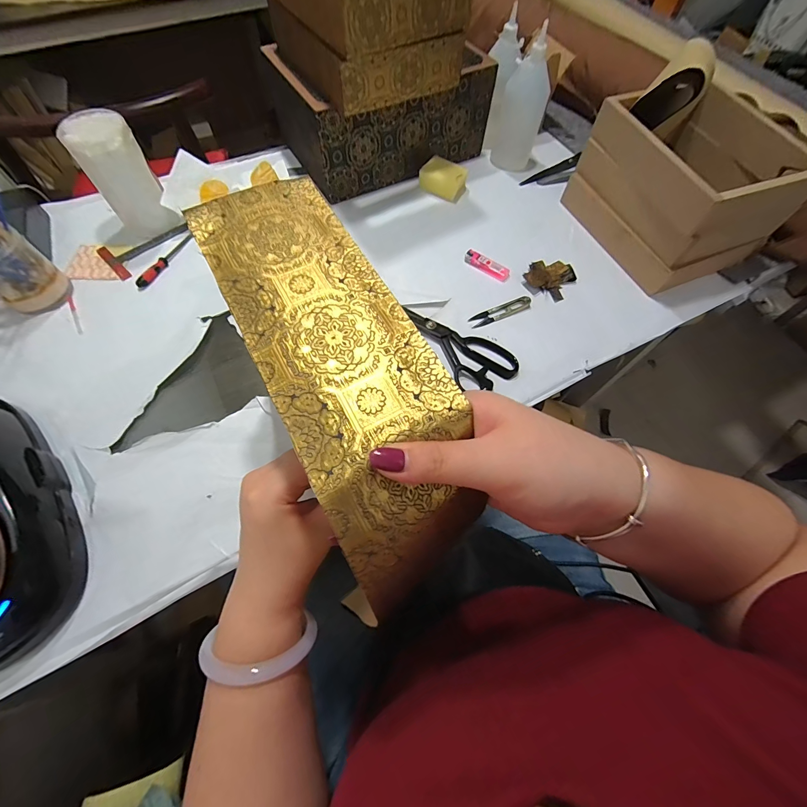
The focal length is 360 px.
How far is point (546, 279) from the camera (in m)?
0.572
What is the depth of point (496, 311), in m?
0.538
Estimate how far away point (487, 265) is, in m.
0.576
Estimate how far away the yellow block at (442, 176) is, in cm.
65.6
